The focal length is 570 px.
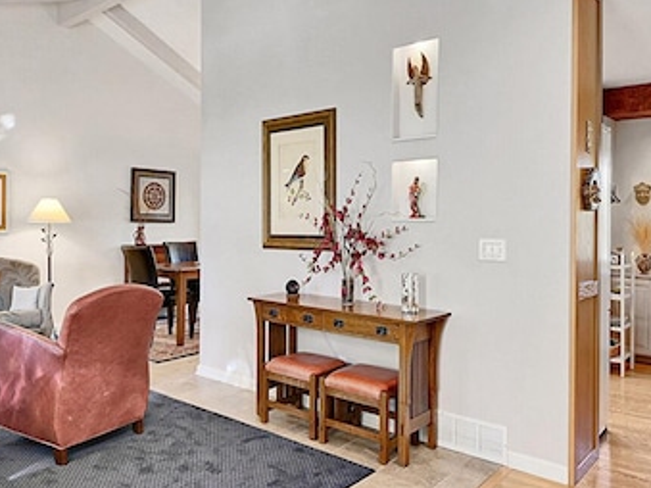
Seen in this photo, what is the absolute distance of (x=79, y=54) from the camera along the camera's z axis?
22.1ft

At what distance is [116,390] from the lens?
11.0 feet

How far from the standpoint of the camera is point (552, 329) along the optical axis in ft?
9.72

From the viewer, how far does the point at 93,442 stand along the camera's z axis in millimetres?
3436

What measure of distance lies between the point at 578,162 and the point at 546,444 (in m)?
1.48

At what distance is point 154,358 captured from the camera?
220 inches

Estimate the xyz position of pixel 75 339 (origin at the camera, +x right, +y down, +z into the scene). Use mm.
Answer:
(-1335, 504, 3064)

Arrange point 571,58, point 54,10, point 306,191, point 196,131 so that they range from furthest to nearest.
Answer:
point 196,131 > point 54,10 > point 306,191 > point 571,58

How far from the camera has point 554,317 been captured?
9.69 feet

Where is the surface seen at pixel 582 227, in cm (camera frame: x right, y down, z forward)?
(136, -9, 300)

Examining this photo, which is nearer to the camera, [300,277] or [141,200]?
[300,277]

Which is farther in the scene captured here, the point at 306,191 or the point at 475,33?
the point at 306,191

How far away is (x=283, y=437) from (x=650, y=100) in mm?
4316

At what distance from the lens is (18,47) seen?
20.3 feet

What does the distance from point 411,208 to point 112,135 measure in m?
4.94

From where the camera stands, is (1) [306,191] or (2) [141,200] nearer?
(1) [306,191]

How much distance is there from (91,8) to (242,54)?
272 centimetres

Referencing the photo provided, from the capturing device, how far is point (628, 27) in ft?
12.5

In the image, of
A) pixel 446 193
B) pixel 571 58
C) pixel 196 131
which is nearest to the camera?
pixel 571 58

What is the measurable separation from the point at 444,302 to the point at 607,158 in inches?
107

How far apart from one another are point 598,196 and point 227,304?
287 cm

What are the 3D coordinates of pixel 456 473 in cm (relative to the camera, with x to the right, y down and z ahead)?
(69, 121, 305)

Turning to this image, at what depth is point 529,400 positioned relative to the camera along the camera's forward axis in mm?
3065
